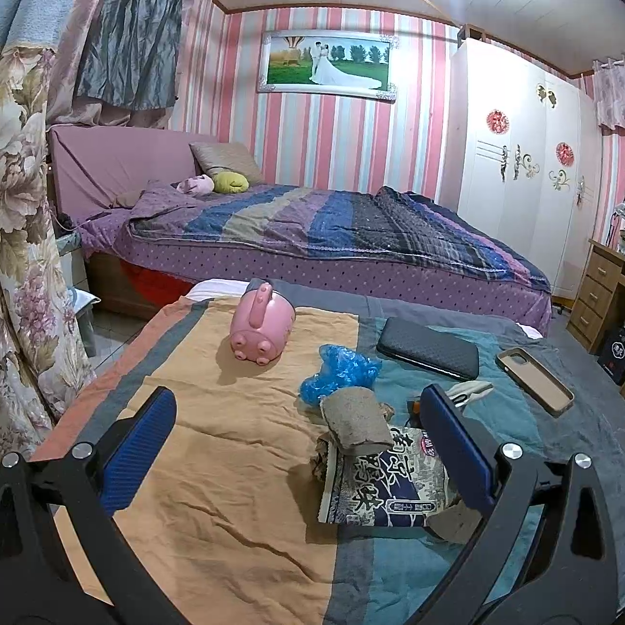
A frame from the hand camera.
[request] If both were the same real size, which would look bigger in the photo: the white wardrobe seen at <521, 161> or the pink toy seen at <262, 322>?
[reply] the pink toy
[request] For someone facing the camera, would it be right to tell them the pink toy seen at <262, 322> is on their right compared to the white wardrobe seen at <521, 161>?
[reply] yes
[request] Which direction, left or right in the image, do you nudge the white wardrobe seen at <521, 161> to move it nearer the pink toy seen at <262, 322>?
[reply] left
